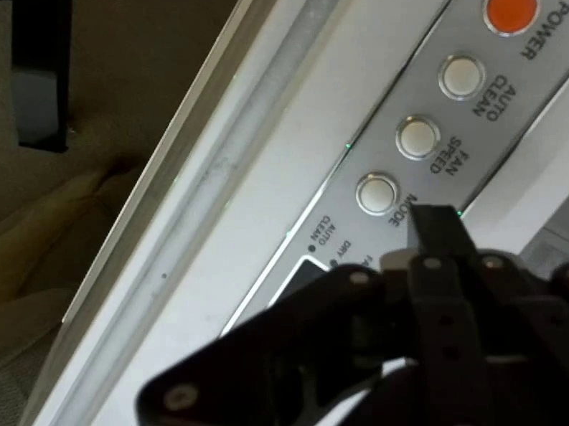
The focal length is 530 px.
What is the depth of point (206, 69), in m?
0.32
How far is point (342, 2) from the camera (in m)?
0.18
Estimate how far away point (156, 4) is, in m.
0.95
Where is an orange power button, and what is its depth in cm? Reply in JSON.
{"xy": [510, 7], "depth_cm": 16.9}
